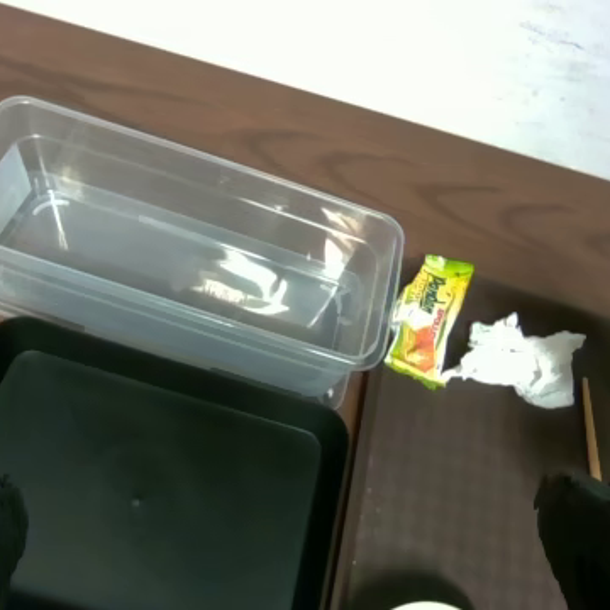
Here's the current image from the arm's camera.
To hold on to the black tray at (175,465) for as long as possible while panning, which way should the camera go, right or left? left
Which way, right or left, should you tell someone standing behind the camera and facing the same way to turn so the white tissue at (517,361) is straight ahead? right
